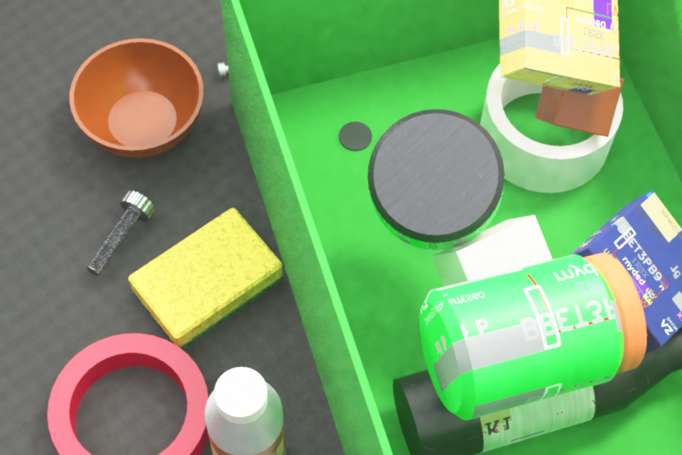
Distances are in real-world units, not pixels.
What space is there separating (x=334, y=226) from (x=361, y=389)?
9.81 inches

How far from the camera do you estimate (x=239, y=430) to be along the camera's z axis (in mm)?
753

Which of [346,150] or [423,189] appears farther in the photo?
[346,150]

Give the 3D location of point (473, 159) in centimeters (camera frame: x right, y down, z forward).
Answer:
(8.2, -4.2, 79.8)

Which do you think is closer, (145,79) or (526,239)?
(526,239)

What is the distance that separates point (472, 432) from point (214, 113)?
323 millimetres

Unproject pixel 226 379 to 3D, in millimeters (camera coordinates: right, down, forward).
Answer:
(-66, 88, 746)

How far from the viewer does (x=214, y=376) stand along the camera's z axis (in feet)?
2.856

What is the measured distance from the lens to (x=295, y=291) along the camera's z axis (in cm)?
88.0

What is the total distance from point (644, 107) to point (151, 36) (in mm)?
380

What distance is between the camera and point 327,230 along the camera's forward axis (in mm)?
920

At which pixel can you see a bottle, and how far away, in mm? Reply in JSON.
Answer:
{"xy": [244, 416], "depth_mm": 736}

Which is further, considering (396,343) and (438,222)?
(396,343)

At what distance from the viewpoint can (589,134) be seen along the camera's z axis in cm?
96.1

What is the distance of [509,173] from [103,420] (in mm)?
332

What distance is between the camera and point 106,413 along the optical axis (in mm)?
857

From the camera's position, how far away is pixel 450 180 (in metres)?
0.797

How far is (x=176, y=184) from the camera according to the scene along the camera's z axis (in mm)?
939

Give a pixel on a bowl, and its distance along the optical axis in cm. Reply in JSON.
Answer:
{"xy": [137, 97], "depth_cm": 96.8}
